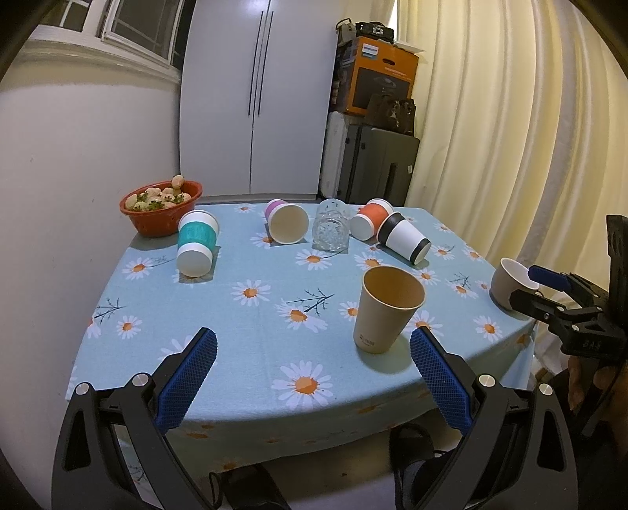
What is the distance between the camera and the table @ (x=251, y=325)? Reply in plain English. From the lens, the table @ (x=251, y=325) is about 28.3 cm away.
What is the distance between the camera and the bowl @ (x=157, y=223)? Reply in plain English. From the lens, the bowl @ (x=157, y=223) is about 37.9 cm away.
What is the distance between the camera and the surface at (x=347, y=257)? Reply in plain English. From the lens, the surface at (x=347, y=257) is about 44.0 cm away.
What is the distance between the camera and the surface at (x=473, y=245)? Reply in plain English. From the lens, the surface at (x=473, y=245) is about 102.0 cm away.
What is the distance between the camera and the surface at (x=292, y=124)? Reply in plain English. From the lens, the surface at (x=292, y=124) is about 145.9 cm away.
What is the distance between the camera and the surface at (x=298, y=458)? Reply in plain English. From the lens, the surface at (x=298, y=458) is about 45.3 cm away.
